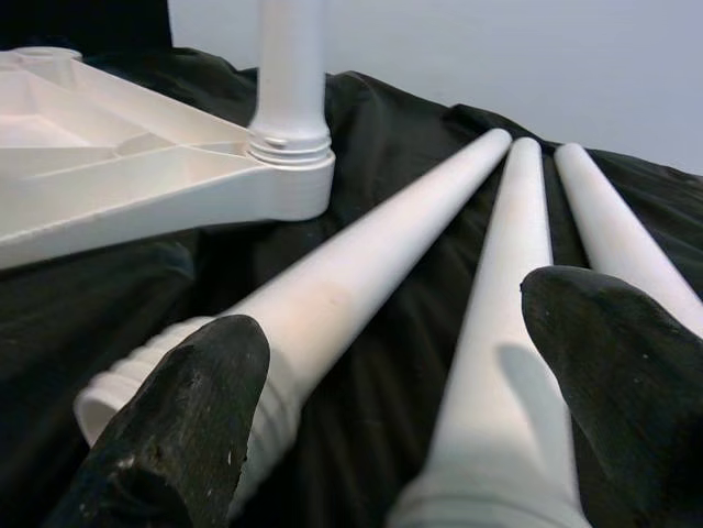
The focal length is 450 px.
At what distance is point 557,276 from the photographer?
0.290 feet

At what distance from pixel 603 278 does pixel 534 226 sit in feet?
0.452

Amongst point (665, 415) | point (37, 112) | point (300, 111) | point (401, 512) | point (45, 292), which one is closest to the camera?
point (665, 415)

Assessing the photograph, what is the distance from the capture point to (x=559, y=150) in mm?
375

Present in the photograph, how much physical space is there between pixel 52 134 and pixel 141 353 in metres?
0.322

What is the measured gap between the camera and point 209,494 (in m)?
0.066

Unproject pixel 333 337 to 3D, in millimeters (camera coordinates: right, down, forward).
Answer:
(-6, 26, 139)

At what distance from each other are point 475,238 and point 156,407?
0.680 ft

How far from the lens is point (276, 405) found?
0.108 m

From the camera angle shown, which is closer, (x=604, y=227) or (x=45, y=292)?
(x=45, y=292)

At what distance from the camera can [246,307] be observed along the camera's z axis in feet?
0.417

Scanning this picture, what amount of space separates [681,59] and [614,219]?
1.017 ft

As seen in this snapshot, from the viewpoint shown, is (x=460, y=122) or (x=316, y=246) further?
(x=460, y=122)

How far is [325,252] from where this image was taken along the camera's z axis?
0.545 feet

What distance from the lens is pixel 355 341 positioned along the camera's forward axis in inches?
6.82

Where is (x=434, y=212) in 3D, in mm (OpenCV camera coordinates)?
(41, -20, 220)

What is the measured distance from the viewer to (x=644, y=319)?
0.224 feet

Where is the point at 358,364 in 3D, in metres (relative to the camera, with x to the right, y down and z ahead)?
(0.002, 0.041, 0.164)

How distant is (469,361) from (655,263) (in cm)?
13.2

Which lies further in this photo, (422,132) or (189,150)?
(422,132)

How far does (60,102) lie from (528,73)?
0.457 metres

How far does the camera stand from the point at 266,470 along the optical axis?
113 mm

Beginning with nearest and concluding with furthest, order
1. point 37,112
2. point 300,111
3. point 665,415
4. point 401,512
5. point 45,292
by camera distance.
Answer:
point 665,415 → point 401,512 → point 45,292 → point 300,111 → point 37,112
